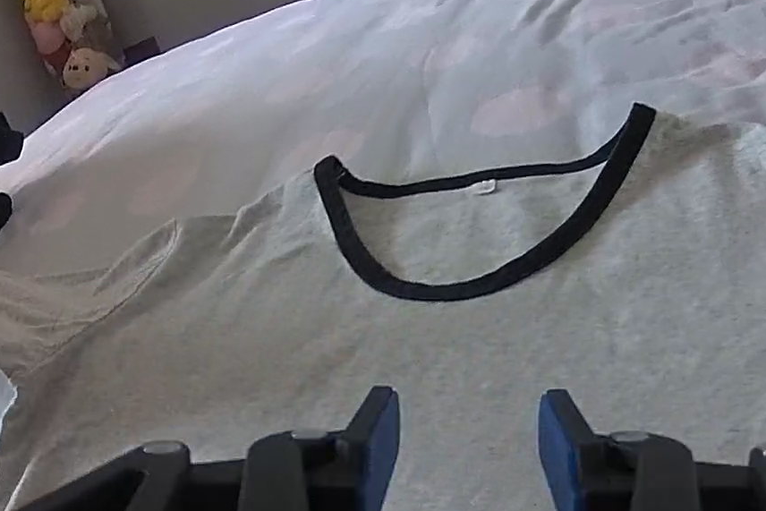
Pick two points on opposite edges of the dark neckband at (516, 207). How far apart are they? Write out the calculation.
True span ≈ 15.9 cm
Edge pixels: (334, 238), (618, 190)
Span in the image = sqrt((618 - 334)^2 + (238 - 190)^2) = 288 px
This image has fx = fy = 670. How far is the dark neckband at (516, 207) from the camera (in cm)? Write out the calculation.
Depth = focal length * true span / span in the image = 670 * 15.9 / 288 = 37.0 cm
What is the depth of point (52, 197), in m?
0.63
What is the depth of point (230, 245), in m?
0.42
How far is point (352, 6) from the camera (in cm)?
93.9
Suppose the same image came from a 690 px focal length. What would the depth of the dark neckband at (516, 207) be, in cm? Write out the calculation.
Depth = focal length * true span / span in the image = 690 * 15.9 / 288 = 38.1 cm
